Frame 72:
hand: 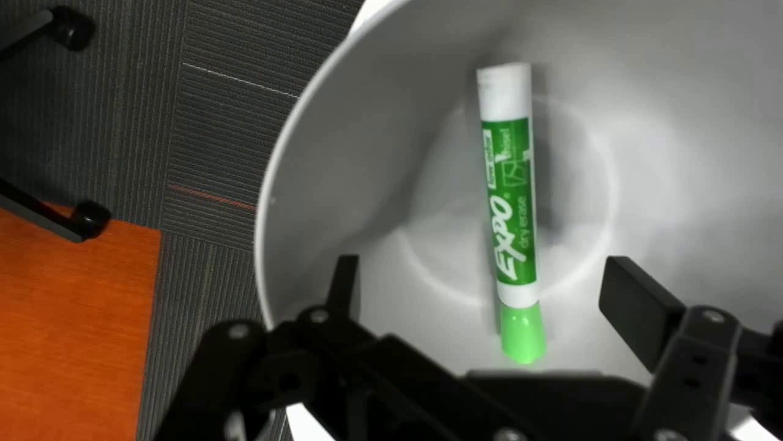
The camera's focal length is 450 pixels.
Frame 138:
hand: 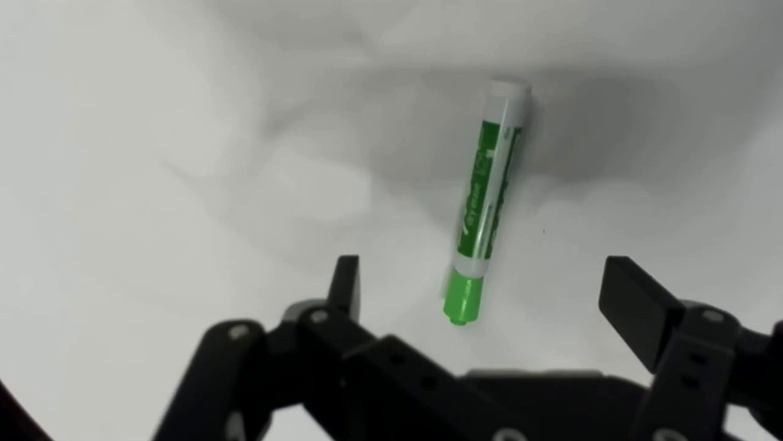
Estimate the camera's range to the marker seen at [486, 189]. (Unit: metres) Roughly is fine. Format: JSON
{"answer_m": 0.21}
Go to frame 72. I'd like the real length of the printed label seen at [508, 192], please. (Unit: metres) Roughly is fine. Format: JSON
{"answer_m": 0.06}
